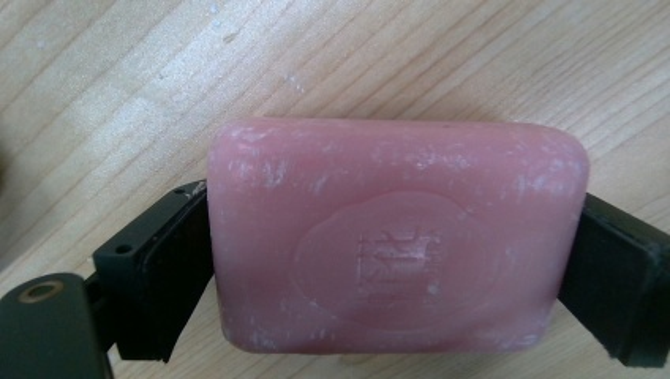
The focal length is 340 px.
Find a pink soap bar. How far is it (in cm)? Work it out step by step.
Pixel: (394, 225)
Edge pixels: (212, 234), (571, 240)
Size in pixels = √((571 − 212)² + (240 − 234)²) = 359 px
True size ≈ 7.0 cm
Depth = focal length × true size / size in pixels = 340 × 7.0 / 359 = 6.6 cm
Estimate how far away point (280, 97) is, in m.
0.087
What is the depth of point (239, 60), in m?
0.084
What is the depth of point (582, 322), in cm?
7.0
